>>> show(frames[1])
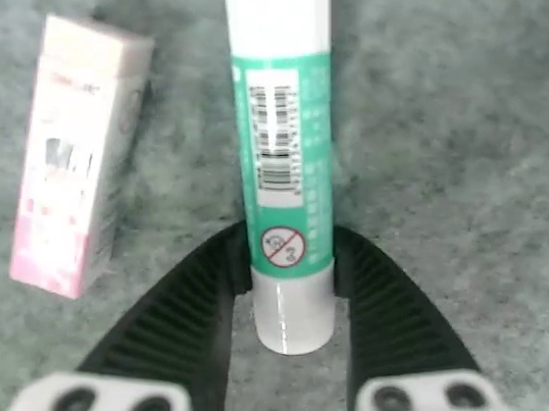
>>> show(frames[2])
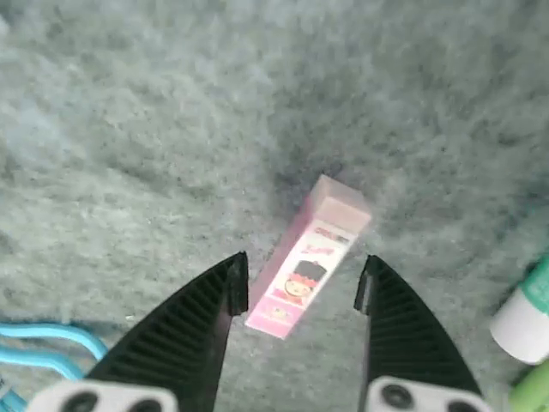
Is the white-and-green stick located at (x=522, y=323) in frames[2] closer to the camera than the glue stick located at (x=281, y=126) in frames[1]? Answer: Nope
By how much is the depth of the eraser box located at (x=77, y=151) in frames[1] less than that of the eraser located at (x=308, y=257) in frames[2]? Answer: 2.9 centimeters
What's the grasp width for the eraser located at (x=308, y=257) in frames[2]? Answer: 2.2 centimeters
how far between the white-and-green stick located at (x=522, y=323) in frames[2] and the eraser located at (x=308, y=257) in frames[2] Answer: 8.5 centimeters
